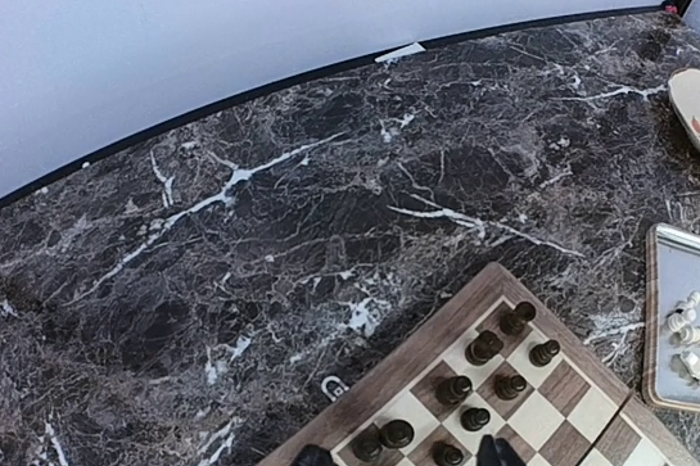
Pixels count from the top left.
> The grey metal tray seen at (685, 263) vs the board seen at (565, 425), closer to tool tip?
board
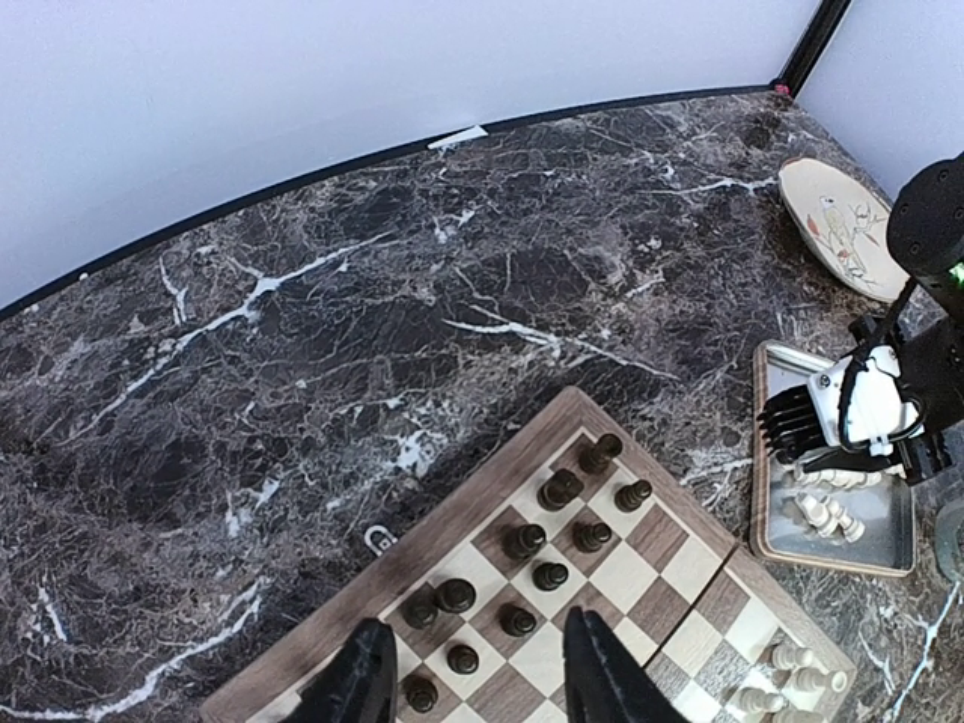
> The grey metal tray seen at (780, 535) vs the board seen at (671, 573), closer to tool tip?
board
